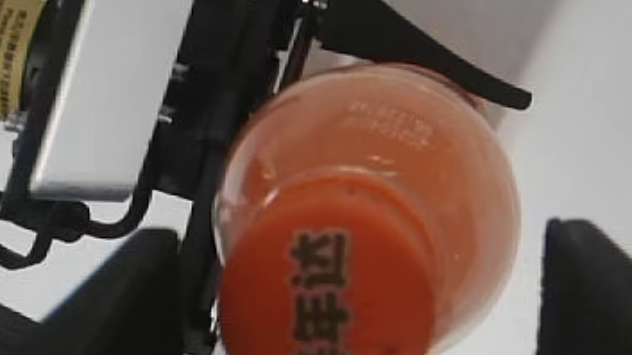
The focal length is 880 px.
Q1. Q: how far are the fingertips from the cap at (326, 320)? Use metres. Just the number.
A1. 0.010

